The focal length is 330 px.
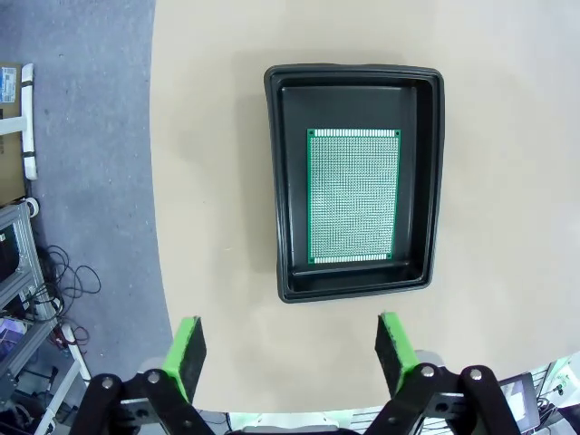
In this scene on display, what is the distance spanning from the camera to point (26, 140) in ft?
3.220

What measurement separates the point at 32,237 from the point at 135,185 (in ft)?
1.763

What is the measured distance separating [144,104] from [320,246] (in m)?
1.012

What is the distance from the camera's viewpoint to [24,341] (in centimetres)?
97.1

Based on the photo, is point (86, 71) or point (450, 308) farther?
point (86, 71)

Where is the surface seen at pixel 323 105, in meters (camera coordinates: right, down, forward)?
(0.027, -0.092, 0.247)

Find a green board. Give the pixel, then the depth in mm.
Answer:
(353, 197), 275 mm

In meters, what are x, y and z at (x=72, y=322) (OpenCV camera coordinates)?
(-1.089, 0.505, 1.330)

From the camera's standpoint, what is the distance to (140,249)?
1.214m

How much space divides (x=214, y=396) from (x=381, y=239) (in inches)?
10.67

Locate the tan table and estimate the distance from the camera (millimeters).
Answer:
[507, 181], 280 millimeters

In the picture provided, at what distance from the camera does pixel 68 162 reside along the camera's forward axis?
1.068 m

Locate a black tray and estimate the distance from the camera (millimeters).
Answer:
(355, 82), 235 millimeters

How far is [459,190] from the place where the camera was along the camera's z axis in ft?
0.921

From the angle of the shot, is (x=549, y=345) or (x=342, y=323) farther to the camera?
(x=549, y=345)

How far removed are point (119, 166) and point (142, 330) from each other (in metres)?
0.757

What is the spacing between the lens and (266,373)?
0.341 meters

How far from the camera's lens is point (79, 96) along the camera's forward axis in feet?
3.233

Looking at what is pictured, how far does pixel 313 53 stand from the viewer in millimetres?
235

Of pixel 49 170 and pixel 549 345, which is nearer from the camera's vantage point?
pixel 549 345
